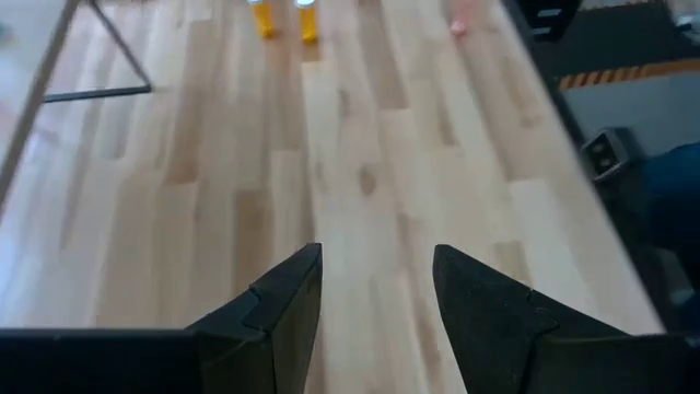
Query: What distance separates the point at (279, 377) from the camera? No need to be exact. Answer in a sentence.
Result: I'd estimate 6 cm.
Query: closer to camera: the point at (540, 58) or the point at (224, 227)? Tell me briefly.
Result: The point at (224, 227), by the look of it.
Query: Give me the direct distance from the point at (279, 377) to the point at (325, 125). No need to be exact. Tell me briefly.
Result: About 40 cm.
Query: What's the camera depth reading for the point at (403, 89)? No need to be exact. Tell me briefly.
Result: Close to 47 cm.
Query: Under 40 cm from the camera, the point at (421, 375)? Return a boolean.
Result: True
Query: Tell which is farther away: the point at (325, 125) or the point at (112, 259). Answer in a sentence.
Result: The point at (325, 125) is the more distant one.
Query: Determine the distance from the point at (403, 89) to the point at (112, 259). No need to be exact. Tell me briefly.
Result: 39 cm or so.
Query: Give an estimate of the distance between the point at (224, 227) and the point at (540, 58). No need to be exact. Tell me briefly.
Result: About 47 cm apart.
